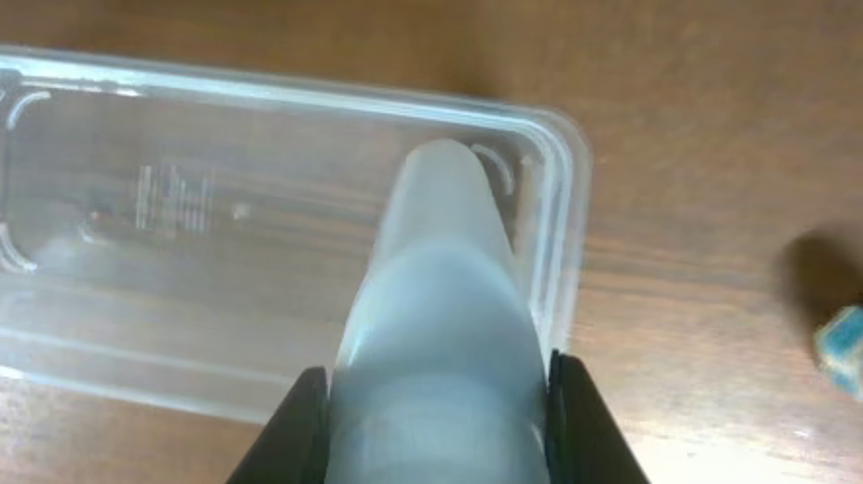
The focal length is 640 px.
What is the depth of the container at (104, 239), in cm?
36.1
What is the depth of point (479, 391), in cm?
8.2
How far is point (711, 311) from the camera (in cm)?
32.4
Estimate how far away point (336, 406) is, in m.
0.081
